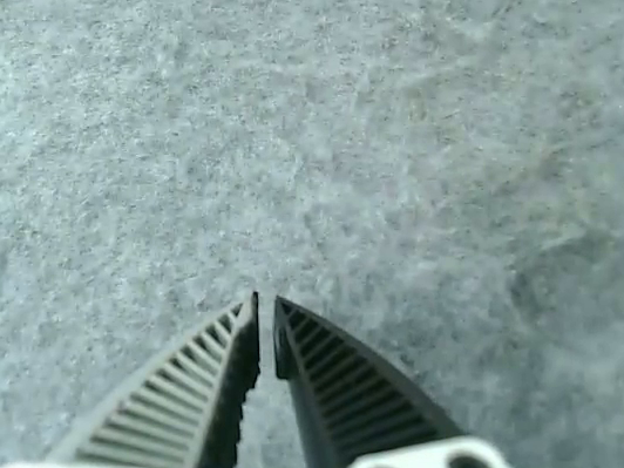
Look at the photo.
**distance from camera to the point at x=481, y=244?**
The depth is 0.173 m.

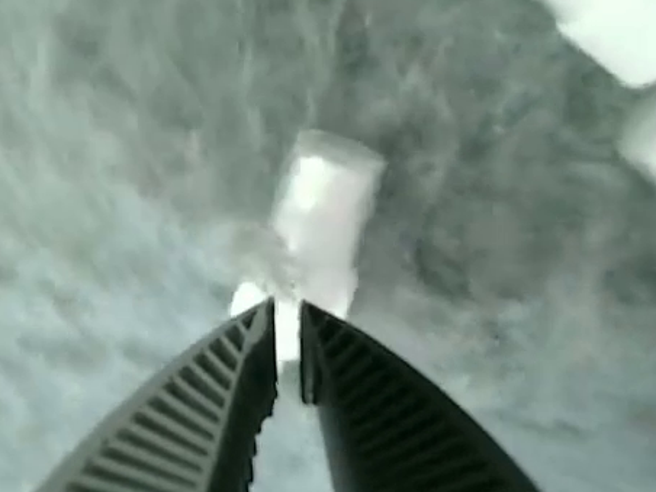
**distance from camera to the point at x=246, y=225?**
The depth is 0.146 m.

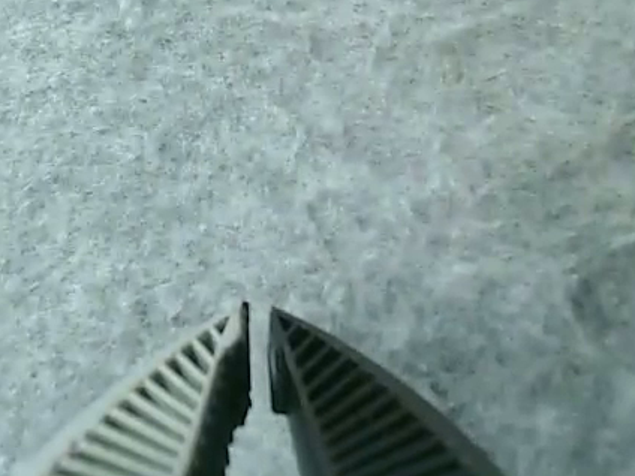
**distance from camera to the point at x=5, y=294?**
The depth is 0.187 m.

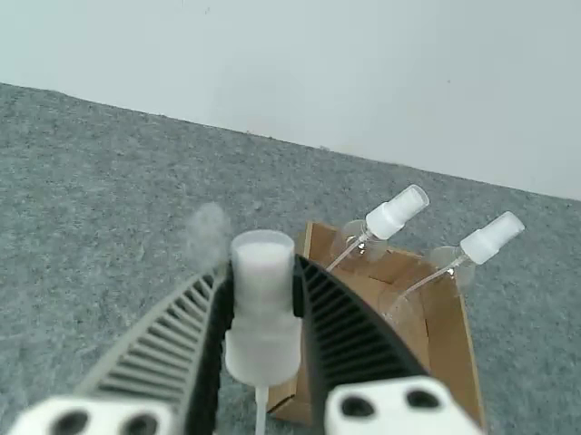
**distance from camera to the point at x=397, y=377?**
The depth is 0.083 m.

